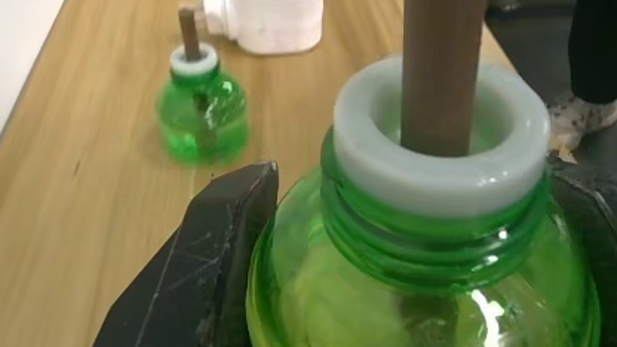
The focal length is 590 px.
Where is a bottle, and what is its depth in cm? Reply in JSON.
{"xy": [423, 307], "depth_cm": 6.4}
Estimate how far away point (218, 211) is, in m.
0.074
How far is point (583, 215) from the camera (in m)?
0.075
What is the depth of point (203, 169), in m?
0.281
